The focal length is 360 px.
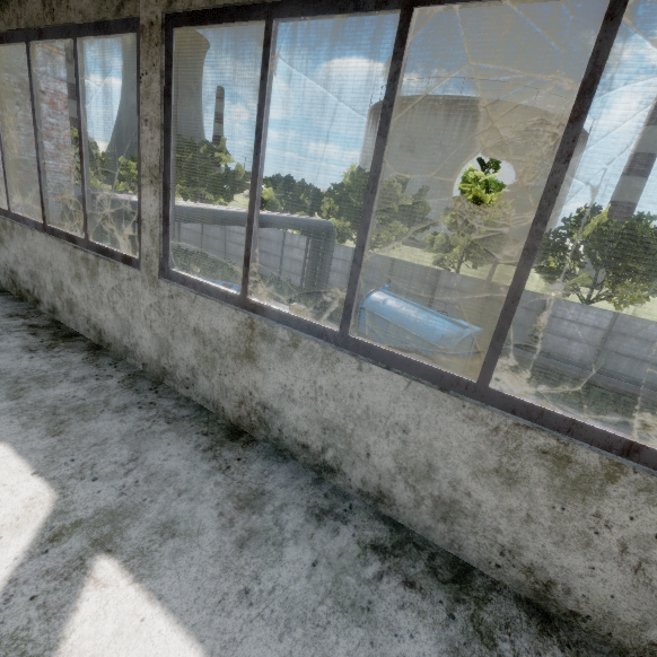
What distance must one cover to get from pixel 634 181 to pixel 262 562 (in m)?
81.6

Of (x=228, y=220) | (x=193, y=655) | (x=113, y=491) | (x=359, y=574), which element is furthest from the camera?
(x=228, y=220)

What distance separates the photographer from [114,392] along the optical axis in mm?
2581

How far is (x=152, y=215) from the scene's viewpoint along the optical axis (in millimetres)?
2478

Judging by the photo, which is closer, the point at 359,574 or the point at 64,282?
the point at 359,574

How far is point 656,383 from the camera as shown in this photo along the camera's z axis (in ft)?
55.2

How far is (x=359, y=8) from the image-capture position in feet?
5.06

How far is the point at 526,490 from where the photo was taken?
60.0 inches

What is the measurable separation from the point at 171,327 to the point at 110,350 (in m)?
0.93

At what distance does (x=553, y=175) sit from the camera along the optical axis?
1297 mm

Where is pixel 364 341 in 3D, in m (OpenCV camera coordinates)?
(0.18, 0.07, 1.83)

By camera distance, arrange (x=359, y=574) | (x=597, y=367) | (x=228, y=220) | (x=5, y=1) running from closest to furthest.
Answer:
(x=359, y=574)
(x=5, y=1)
(x=228, y=220)
(x=597, y=367)

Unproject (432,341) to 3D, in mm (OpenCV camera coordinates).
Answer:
(3957, 499, 13581)

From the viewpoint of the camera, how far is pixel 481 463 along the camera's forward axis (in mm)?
1605

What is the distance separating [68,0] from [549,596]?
4.45 metres

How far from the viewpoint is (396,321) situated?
15.2 m

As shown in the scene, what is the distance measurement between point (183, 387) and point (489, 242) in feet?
81.9

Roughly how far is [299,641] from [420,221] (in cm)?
2666

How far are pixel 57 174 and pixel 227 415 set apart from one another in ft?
36.8

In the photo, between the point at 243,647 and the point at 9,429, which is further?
the point at 9,429

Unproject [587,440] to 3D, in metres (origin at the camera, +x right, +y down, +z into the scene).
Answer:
(1.02, 0.44, 1.39)

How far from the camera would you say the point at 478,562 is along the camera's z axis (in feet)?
5.59
